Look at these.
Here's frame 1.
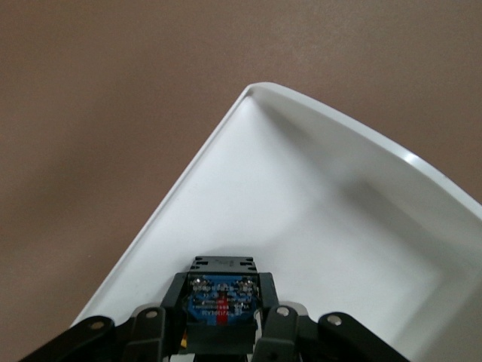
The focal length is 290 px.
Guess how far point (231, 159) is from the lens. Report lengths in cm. ~15.9 cm
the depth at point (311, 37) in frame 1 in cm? ~24.1 cm
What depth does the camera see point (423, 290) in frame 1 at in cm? ~17.7 cm
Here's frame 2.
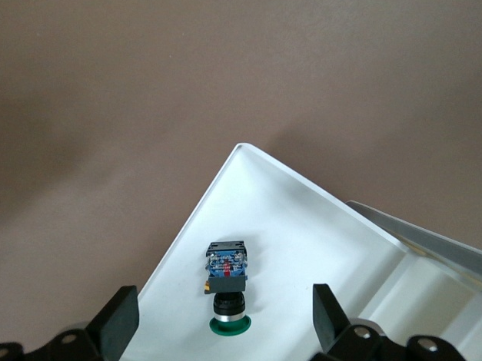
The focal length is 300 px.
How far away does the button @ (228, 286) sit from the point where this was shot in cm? ~26.2 cm
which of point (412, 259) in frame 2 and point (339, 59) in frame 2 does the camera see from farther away point (339, 59) in frame 2
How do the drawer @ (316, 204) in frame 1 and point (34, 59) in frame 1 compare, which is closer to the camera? the drawer @ (316, 204) in frame 1
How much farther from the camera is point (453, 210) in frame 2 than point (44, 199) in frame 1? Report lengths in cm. 13.9 cm
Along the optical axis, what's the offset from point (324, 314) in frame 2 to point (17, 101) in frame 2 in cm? ~22.9 cm
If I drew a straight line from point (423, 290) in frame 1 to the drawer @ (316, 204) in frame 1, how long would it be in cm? ~8.7 cm
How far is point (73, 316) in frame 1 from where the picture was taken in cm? ~23.7 cm
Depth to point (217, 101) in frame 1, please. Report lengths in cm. ~23.7 cm
